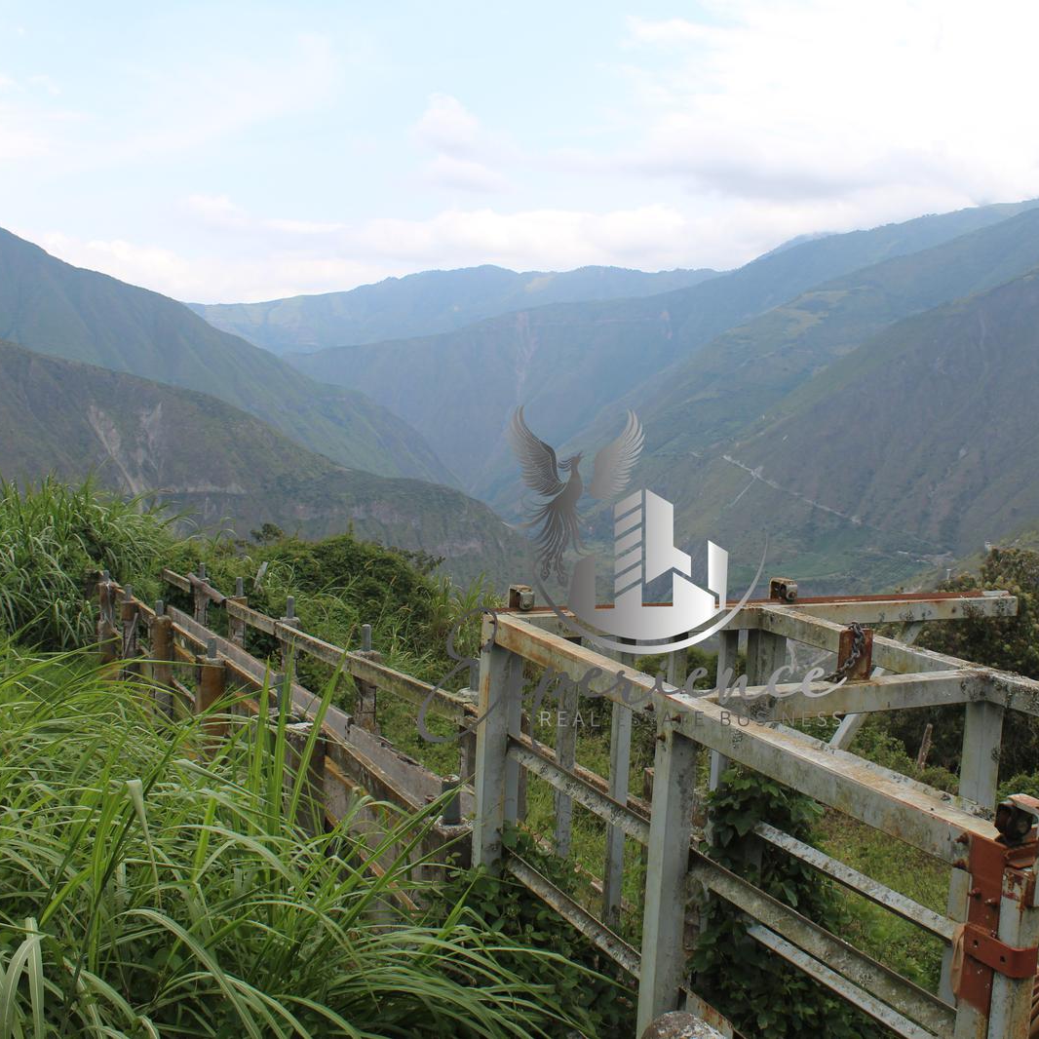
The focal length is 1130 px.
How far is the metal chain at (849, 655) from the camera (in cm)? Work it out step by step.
Opposite edges: (858, 622), (848, 680)
Actual size ≈ 16.3 cm
Size in the image = √((858 − 848)² + (680 − 622)²) = 59 px
Depth = focal length × actual size / size in the image = 1130 × 16.3 / 59 = 312.2 cm
